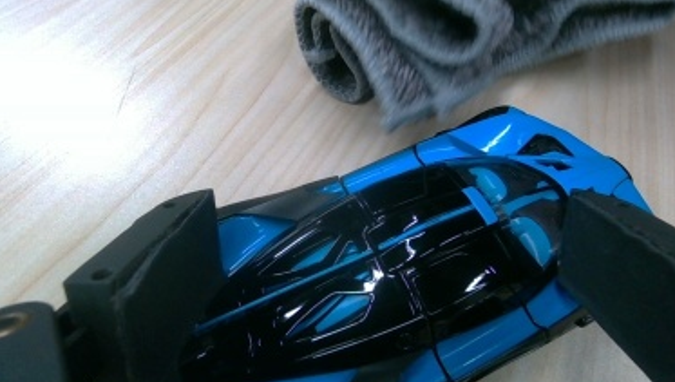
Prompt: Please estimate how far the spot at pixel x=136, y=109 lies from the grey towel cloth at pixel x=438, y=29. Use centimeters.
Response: approximately 12.6 centimeters

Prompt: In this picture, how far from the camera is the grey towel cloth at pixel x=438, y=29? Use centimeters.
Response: approximately 12.4 centimeters

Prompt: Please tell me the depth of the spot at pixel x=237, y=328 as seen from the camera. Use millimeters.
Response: approximately 80 millimeters

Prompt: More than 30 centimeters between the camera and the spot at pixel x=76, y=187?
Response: no

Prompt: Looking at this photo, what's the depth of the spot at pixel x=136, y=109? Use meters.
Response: approximately 0.167 meters

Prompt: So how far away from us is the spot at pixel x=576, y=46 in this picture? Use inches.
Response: approximately 6.4 inches

